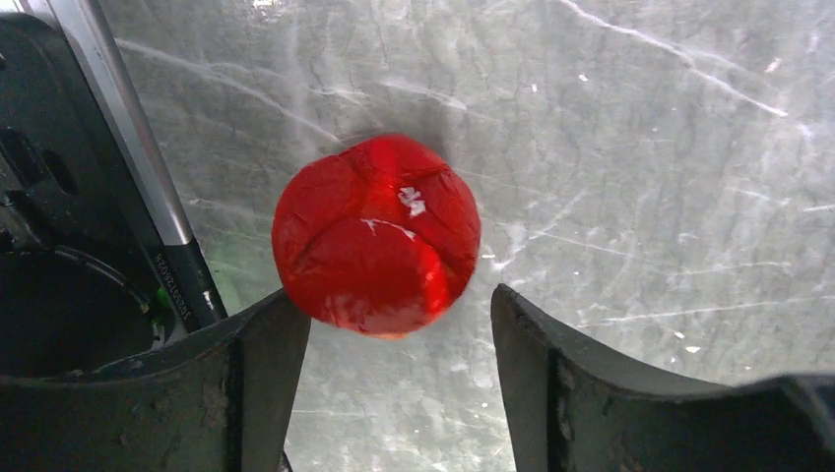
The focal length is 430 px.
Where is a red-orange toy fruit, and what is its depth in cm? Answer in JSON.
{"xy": [376, 234], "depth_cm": 10.7}
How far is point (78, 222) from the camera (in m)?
0.15
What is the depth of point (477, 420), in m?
0.23
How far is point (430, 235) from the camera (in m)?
0.11
